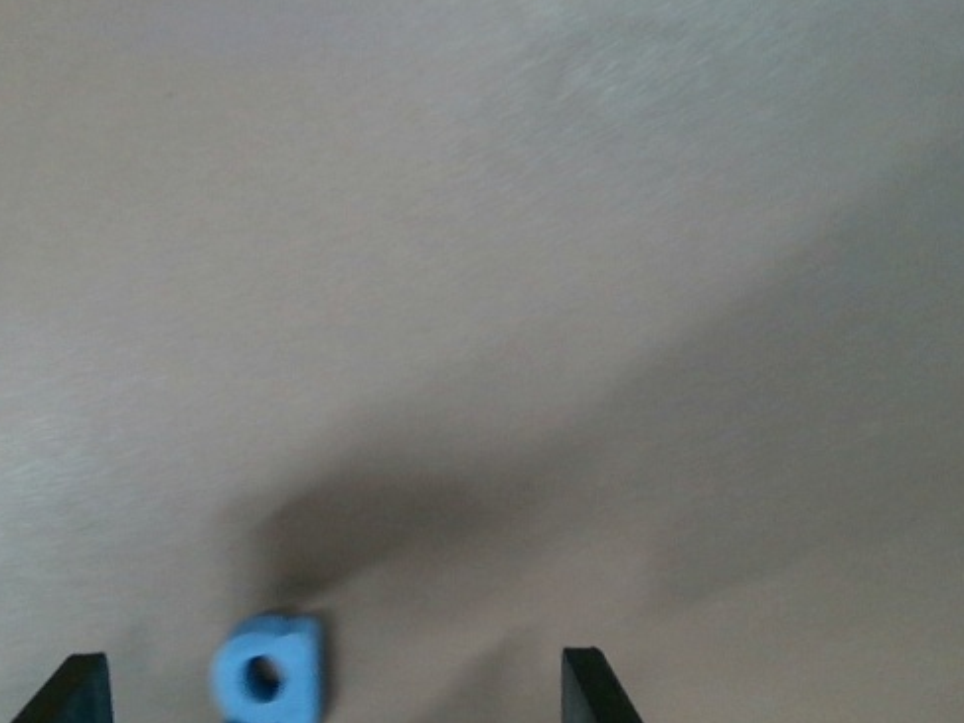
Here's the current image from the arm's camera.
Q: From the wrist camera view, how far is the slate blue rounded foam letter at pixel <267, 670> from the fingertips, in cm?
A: 3
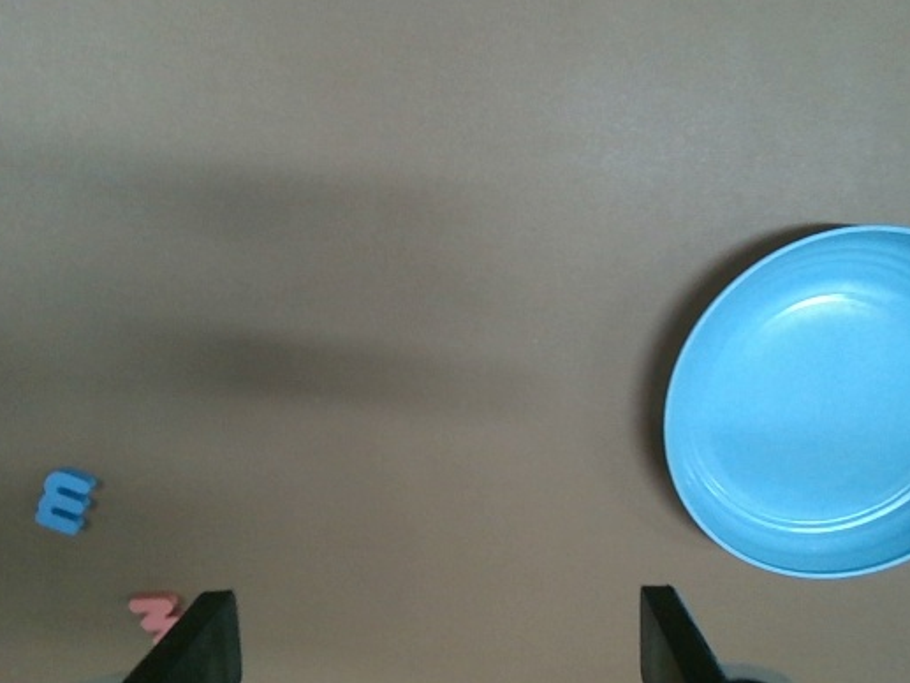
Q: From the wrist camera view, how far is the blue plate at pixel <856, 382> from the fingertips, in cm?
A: 30
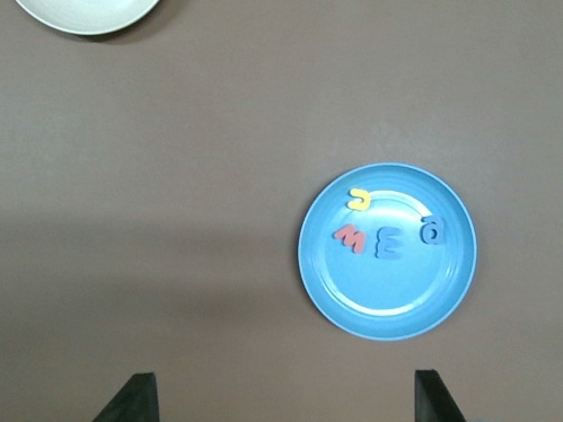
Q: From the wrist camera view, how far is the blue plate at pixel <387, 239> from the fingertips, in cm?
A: 35
